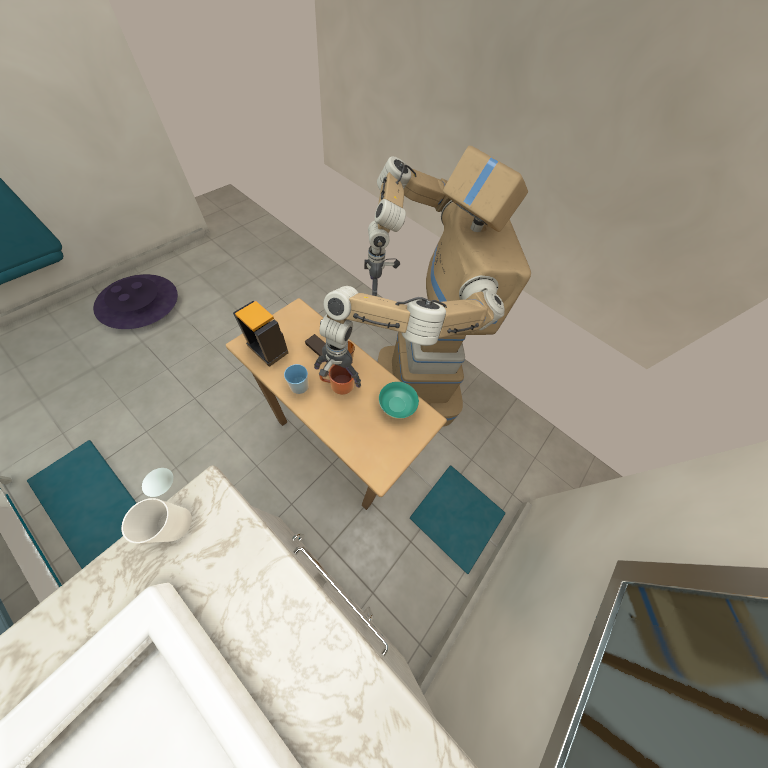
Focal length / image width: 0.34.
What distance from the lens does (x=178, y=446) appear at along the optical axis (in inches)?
66.35

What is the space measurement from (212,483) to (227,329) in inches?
61.89

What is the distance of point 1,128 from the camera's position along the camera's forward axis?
1.472 metres

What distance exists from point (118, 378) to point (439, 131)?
9.343ft

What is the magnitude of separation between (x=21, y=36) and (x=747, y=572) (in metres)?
3.127

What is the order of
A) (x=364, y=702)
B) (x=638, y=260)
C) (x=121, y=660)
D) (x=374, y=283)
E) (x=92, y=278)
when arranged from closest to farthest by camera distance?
(x=121, y=660) < (x=364, y=702) < (x=374, y=283) < (x=638, y=260) < (x=92, y=278)

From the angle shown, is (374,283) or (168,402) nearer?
(374,283)

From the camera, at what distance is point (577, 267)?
7.307ft

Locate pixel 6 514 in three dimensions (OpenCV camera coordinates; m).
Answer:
(-1.674, 0.579, 1.316)

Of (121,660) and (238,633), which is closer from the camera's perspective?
(121,660)

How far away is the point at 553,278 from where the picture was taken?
7.856ft

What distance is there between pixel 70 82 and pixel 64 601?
7.900 feet

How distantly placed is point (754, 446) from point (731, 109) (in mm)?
1682

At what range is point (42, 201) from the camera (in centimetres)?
172.6

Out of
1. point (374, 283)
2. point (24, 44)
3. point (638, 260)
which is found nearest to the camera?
point (374, 283)

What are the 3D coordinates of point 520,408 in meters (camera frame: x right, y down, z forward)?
(0.944, 0.169, 2.052)

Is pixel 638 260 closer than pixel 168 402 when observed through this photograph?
No

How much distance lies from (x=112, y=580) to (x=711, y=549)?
4.611 ft

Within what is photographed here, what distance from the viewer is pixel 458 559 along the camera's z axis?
5.102ft

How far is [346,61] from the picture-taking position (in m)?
2.418

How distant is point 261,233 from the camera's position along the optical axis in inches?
102.98

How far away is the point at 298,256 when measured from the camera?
2.528 metres

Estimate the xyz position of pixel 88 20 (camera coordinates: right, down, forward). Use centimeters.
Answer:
(-145.8, -179.3, 146.4)
